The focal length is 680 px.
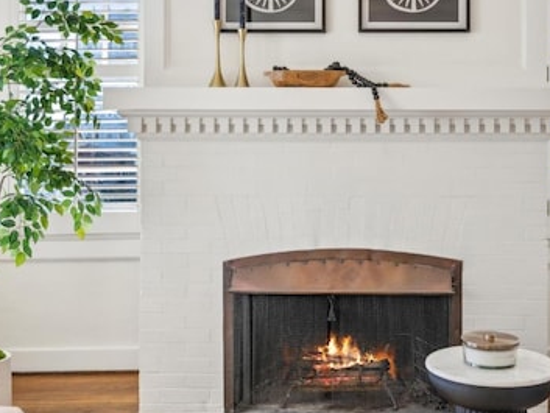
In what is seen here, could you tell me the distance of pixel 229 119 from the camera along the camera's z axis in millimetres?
3157

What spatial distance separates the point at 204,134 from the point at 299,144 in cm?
44

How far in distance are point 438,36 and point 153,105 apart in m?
1.36

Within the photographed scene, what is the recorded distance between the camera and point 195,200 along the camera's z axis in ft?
10.7

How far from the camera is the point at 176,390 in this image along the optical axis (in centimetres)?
331

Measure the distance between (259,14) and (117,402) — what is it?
2.05 meters

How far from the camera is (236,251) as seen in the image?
3.24 meters

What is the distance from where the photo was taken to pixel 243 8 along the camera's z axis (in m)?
3.14

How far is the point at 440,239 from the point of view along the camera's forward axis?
313 cm

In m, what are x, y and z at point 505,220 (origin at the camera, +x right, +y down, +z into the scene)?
(1.07, 0.07, 3.10)

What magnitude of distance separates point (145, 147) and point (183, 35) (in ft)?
1.85

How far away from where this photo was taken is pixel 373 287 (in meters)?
3.13

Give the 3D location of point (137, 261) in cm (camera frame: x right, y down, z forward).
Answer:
(-77, 30, 396)

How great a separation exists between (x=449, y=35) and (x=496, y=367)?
5.62 feet

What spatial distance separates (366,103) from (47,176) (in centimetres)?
143

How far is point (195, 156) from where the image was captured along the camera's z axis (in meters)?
3.24

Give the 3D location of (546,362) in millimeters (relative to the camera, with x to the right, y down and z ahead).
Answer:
(861, 495, 2127)

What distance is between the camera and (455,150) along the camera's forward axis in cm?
311
